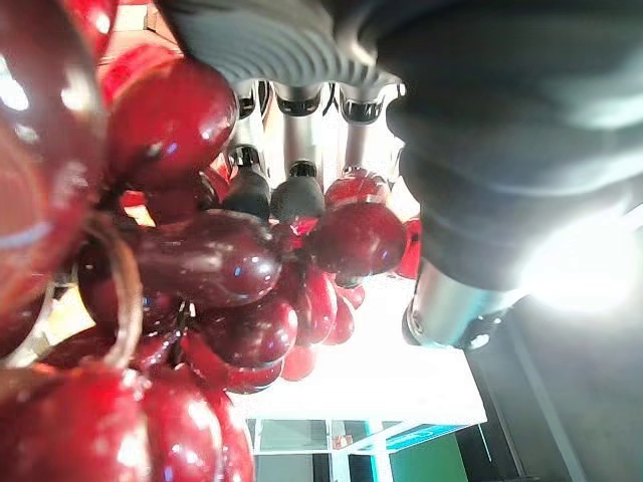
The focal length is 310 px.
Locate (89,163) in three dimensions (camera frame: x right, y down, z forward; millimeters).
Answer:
(-48, -19, 64)

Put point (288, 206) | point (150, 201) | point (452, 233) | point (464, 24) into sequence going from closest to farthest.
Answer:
point (464, 24) → point (452, 233) → point (150, 201) → point (288, 206)

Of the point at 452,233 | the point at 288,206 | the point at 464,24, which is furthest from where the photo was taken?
the point at 288,206

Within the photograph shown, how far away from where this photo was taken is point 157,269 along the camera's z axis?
7.2 cm

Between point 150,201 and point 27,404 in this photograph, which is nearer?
point 27,404

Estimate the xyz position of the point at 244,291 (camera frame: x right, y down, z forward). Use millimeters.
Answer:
(-19, 7, 73)

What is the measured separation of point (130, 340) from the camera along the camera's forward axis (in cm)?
7.2

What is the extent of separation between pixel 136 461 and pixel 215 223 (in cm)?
5.0

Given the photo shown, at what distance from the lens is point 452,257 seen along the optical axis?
0.219 feet

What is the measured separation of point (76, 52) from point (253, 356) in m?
0.071

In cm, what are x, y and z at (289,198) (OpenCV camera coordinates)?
(-1.4, -2.3, 12.0)

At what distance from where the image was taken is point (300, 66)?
0.071 metres

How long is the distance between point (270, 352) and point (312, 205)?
5.8 cm

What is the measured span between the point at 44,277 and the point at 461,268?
87 mm

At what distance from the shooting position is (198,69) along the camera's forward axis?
0.071 metres

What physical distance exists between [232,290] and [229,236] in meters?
0.012

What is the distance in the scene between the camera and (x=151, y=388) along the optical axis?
70 millimetres

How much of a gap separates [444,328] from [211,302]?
0.060 metres

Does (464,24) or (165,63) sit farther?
(165,63)

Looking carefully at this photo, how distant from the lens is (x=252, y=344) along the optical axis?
7.9cm

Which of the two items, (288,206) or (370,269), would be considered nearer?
(370,269)

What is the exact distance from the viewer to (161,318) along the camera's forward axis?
0.257ft

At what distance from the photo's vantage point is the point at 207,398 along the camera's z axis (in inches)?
3.19
